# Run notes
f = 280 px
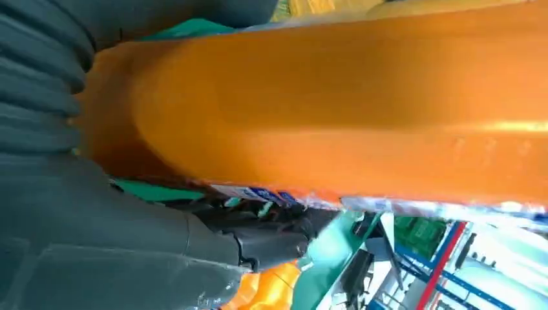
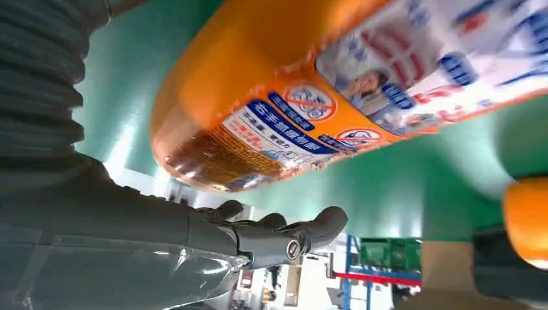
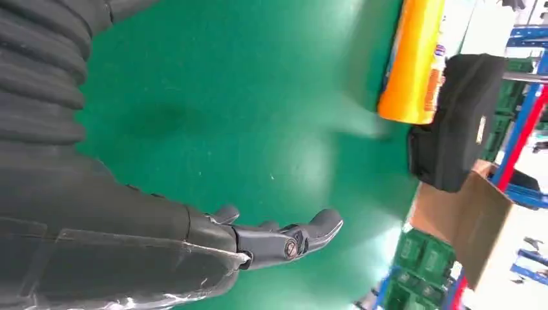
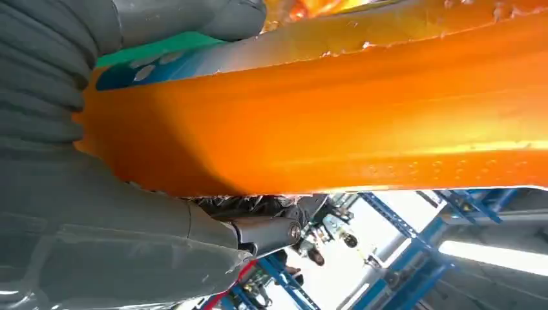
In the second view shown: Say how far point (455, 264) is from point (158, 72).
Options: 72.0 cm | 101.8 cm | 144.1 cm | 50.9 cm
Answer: 72.0 cm
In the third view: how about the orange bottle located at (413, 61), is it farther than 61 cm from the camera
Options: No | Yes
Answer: No
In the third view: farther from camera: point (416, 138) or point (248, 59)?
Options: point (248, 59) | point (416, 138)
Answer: point (416, 138)
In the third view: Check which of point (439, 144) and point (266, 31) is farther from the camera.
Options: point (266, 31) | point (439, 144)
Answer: point (439, 144)
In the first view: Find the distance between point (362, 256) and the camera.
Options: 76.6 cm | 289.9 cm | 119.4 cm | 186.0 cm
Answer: 76.6 cm
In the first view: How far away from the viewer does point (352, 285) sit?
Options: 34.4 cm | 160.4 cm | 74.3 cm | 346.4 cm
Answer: 74.3 cm
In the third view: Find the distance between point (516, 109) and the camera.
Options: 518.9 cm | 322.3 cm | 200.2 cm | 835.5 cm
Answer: 200.2 cm
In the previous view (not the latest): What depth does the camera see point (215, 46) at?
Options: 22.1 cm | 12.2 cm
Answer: 22.1 cm
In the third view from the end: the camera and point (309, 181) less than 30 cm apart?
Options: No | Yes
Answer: No
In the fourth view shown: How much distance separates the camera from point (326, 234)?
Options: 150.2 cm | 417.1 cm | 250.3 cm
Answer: 417.1 cm
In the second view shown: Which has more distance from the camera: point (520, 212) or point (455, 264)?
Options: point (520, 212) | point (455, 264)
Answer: point (455, 264)
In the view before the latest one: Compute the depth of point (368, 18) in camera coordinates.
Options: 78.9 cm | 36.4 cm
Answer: 36.4 cm
